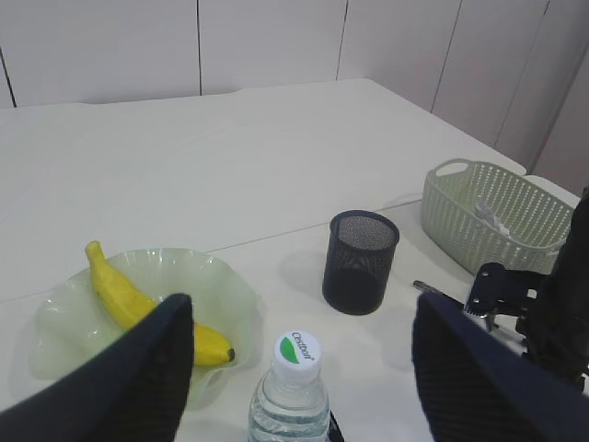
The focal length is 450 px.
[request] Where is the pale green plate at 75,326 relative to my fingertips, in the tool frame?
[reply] You'd move 23.5 centimetres to the left, 21.7 centimetres down and 29.8 centimetres forward.
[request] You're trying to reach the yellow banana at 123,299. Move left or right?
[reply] Left, I think.
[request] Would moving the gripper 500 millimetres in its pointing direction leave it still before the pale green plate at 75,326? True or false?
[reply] False.
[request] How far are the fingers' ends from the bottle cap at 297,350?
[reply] Around 18.3 centimetres, I'd say.
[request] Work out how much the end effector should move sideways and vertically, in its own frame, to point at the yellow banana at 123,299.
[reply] The sideways and vertical offset from the gripper's axis to the yellow banana at 123,299 is 19.1 centimetres to the left and 20.1 centimetres down.
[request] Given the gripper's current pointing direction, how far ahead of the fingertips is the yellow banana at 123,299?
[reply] 32.3 centimetres or so.
